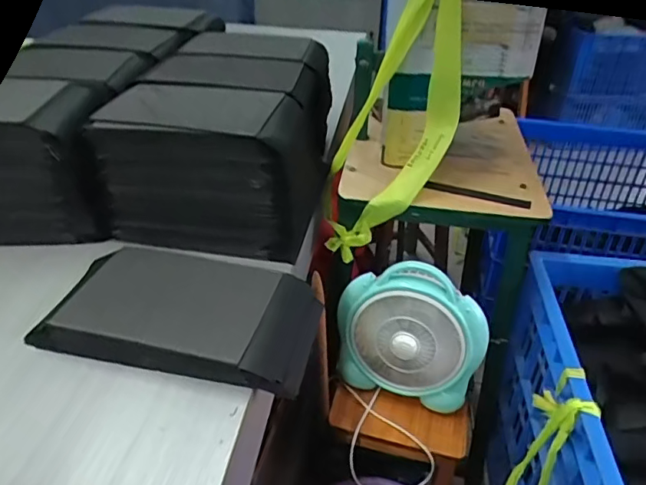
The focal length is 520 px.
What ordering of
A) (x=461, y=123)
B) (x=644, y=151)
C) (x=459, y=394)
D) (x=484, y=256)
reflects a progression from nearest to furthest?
(x=459, y=394) → (x=461, y=123) → (x=484, y=256) → (x=644, y=151)

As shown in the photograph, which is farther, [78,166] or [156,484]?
[78,166]

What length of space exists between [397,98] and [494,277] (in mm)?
802

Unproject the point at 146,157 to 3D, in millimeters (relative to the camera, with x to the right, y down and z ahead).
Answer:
(-220, -106, 657)

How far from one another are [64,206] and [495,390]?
0.933 meters

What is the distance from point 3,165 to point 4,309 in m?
0.180

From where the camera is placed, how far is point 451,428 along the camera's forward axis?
0.852 meters

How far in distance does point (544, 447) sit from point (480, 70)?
0.576 metres

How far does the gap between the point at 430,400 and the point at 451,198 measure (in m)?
0.338

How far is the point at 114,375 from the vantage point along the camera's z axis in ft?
1.791

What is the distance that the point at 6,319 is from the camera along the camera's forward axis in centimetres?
61.9

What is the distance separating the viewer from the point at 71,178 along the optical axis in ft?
2.215

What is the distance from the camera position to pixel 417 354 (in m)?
0.829

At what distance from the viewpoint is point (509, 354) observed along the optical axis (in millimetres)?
1122

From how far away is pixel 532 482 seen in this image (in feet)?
2.980

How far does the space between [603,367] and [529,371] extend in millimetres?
162

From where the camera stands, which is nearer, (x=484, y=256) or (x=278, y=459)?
(x=278, y=459)

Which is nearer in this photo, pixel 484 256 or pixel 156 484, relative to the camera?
pixel 156 484

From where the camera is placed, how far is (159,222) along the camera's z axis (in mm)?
703

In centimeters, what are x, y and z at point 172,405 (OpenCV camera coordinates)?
(-14.9, 16.1, 51.8)

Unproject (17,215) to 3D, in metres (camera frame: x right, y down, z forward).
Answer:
(-0.405, -0.036, 0.696)

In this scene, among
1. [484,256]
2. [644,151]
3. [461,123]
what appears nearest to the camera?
[461,123]

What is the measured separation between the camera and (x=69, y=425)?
49.8 cm
